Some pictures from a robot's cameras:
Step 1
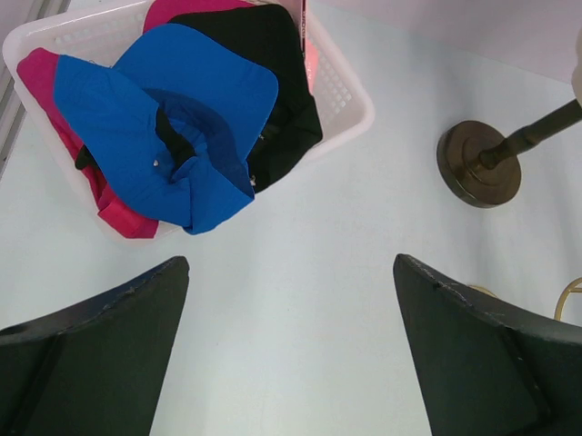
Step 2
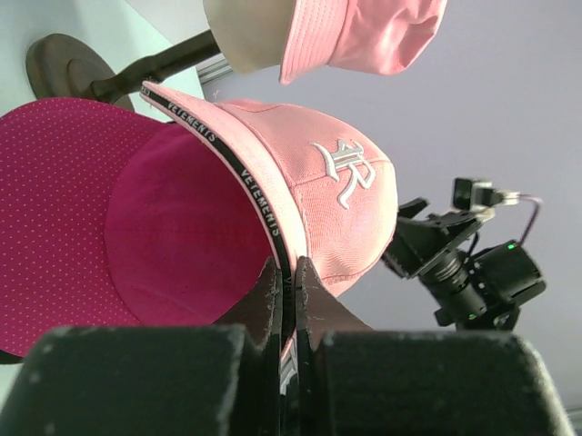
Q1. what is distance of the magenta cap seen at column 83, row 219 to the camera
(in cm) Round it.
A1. 22 cm.

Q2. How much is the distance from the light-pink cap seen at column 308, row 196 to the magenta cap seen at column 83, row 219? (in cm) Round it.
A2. 16 cm.

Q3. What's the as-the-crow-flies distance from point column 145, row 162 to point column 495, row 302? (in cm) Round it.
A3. 42 cm.

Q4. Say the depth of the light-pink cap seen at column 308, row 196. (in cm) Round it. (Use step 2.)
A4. 15 cm.

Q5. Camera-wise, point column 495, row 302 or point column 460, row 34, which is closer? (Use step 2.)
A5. Point column 495, row 302.

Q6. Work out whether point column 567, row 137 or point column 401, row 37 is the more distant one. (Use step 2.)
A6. Point column 567, row 137.

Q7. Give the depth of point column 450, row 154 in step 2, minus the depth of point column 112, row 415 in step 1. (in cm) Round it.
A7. 73 cm.

